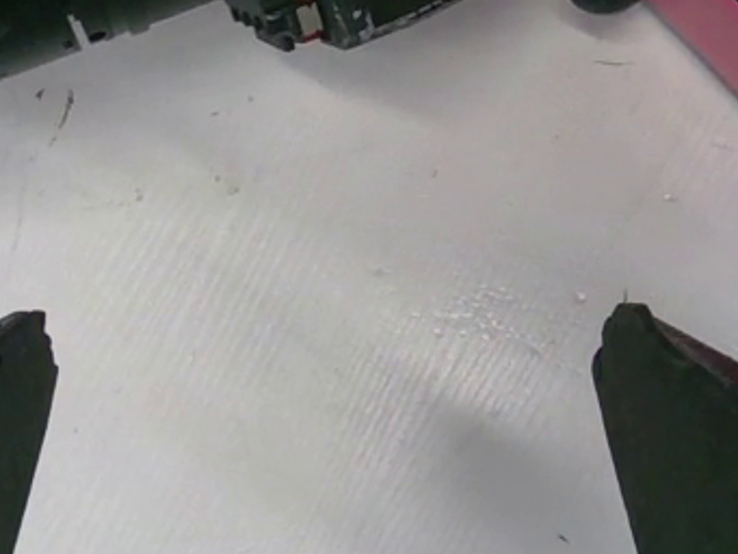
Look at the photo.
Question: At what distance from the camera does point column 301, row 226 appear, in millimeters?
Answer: 373 millimeters

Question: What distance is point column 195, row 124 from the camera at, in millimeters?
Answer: 391 millimeters

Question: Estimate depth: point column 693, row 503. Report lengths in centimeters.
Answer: 11 centimeters

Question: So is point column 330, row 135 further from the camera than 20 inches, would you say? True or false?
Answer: False

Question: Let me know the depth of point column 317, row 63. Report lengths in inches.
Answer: 15 inches

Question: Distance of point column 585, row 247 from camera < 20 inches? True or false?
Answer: True

